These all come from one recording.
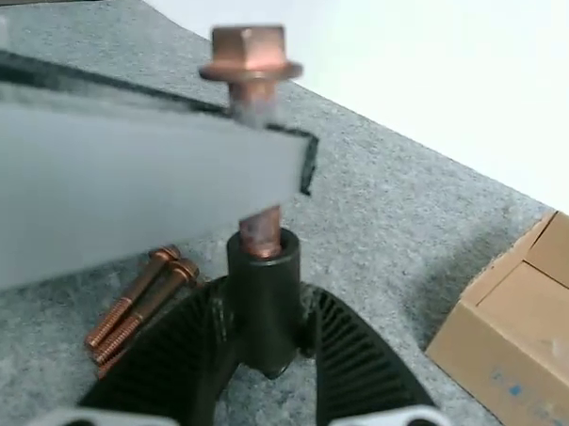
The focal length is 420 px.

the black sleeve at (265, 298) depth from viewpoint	109mm
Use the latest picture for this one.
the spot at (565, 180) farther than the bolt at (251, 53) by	329mm
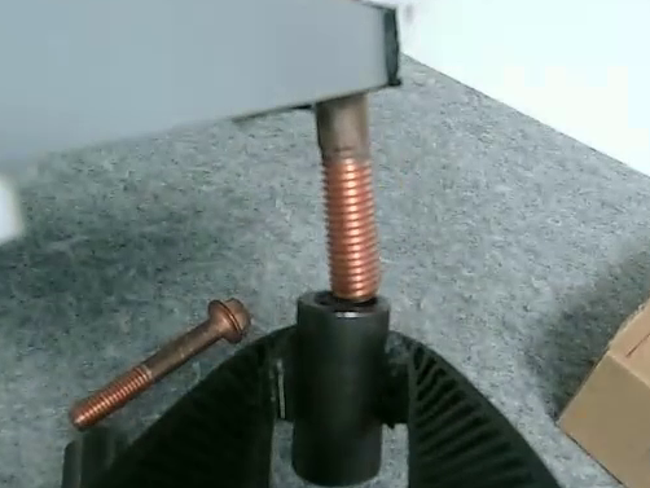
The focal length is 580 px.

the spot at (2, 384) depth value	226mm
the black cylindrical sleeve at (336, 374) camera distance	112mm
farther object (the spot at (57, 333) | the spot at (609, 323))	the spot at (609, 323)
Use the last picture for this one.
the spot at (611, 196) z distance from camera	398mm
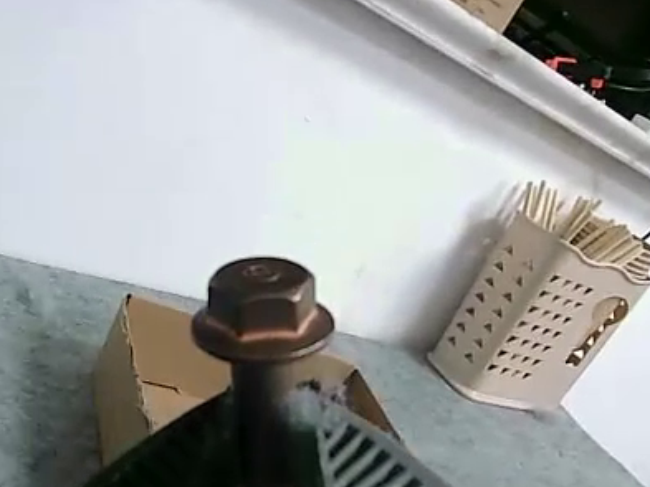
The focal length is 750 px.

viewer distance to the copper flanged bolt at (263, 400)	113mm
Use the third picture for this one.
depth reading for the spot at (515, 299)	664mm
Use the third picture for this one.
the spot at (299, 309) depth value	108mm
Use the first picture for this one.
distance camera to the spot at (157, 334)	98mm
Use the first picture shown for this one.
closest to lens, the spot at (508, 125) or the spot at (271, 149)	the spot at (271, 149)
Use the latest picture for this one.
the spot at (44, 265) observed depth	492mm
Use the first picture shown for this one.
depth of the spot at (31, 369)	203mm
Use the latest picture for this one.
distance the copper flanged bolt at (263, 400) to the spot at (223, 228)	450mm
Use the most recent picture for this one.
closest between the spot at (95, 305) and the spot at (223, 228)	the spot at (95, 305)
